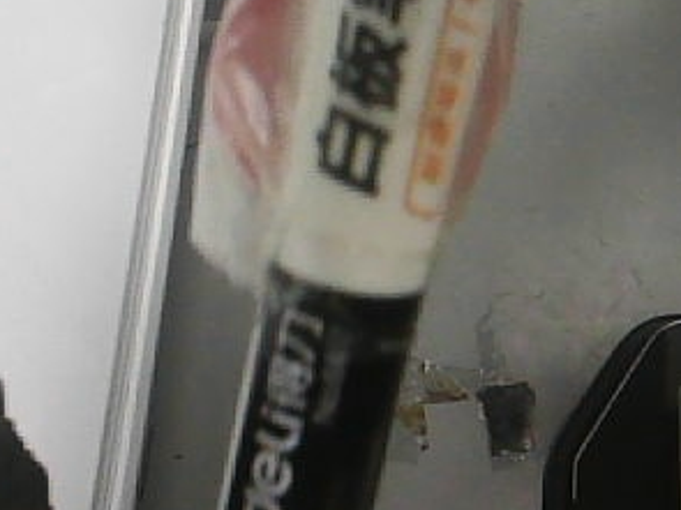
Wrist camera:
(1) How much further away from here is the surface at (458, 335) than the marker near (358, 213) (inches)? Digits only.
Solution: 36.7
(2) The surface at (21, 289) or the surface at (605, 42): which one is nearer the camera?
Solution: surface at (21, 289)
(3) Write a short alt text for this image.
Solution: Close-up of a black and white Deli marker over a grey surface.
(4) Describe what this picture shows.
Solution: A blurry close-up shows a white and black marker with Chinese lettering in front of a grey surface, with pinkish, translucent shapes on either side of its upper part and dark shapes at the picture's edges.
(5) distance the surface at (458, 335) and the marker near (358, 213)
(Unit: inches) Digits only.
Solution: 37.0
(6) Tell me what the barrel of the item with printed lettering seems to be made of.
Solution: It seems to be made of plastic.
